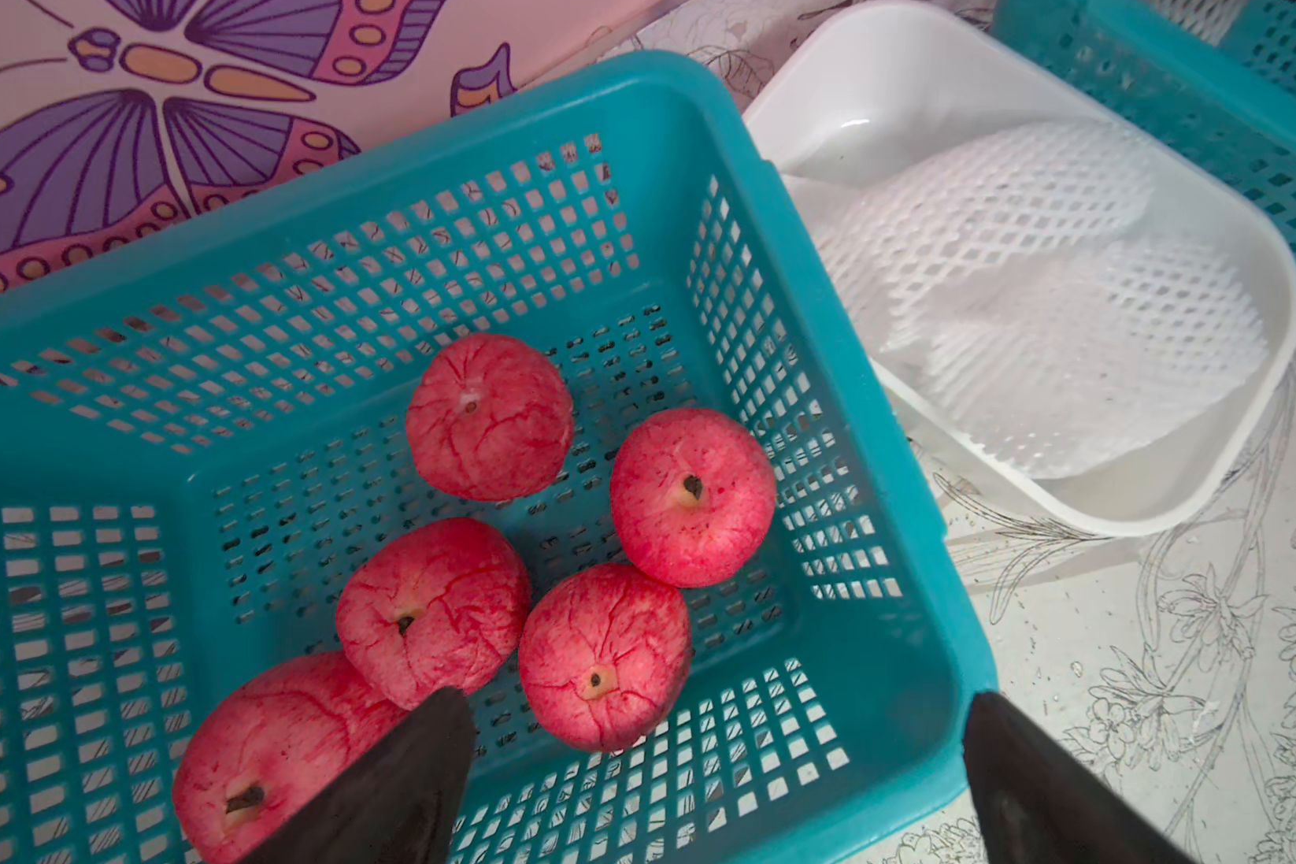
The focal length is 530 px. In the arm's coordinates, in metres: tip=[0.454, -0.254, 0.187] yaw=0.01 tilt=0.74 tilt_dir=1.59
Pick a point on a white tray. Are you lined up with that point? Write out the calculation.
White tray: pixel (1290, 309)
Spot straight below the gripper: (725, 631)
Error right in the image: about 0.238 m
Error up in the image: about 0.123 m
Image right, in the arm's axes = (cos(yaw), sin(yaw)) = (cos(0.01), sin(0.01)) = (1.000, 0.010)
Image up, in the arm's axes = (-sin(yaw), cos(yaw)) = (-0.010, 1.000)
Move = error right * image right + error up * image up = 0.238 * (1.000, 0.010) + 0.123 * (-0.010, 1.000) = (0.237, 0.125) m
Goal = tip + move = (0.454, -0.254) + (0.237, 0.125) = (0.691, -0.129) m
Length of the move = sqrt(0.237^2 + 0.125^2) = 0.268 m
Lined up (within 0.02 m)? 0.268 >= 0.02, so no
